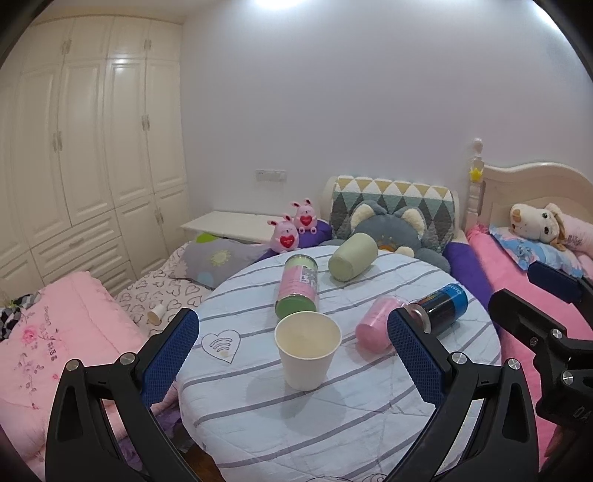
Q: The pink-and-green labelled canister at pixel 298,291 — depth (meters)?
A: 0.343
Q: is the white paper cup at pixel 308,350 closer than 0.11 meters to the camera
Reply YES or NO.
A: NO
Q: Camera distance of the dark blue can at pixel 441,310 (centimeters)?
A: 27.7
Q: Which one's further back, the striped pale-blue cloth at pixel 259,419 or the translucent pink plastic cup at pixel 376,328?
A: translucent pink plastic cup
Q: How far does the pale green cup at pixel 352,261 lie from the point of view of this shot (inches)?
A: 17.5
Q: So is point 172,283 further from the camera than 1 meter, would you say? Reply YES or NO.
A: YES
